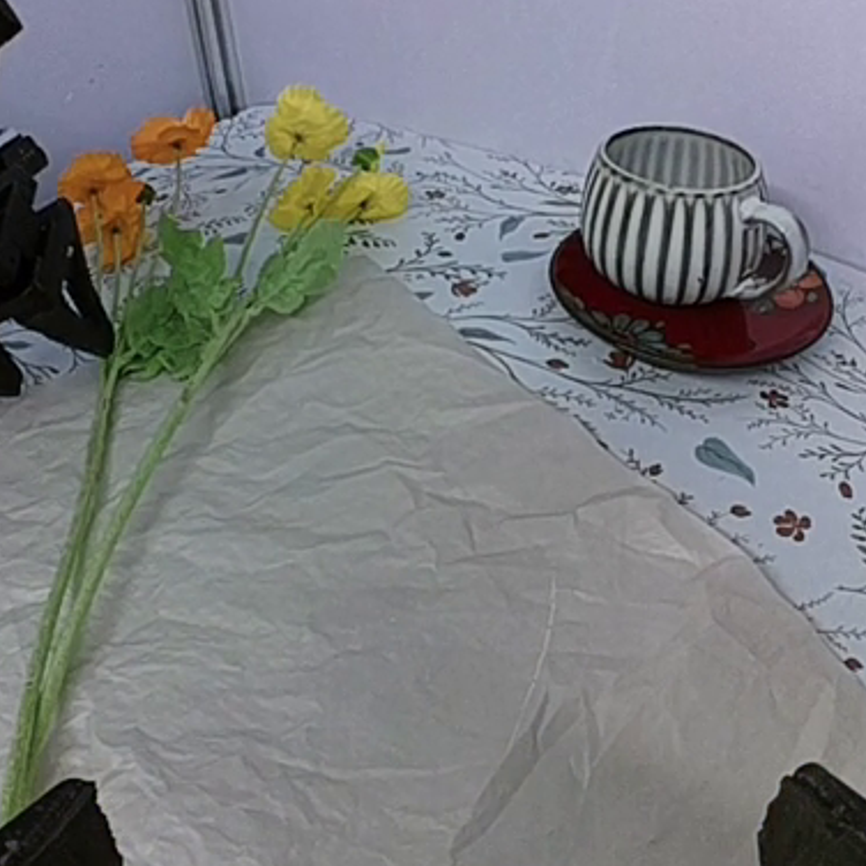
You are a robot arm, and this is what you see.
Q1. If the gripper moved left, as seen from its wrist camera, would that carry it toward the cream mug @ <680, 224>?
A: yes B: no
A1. B: no

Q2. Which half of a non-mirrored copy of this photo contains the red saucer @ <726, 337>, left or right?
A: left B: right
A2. B: right

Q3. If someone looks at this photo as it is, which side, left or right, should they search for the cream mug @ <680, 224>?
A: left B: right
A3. B: right

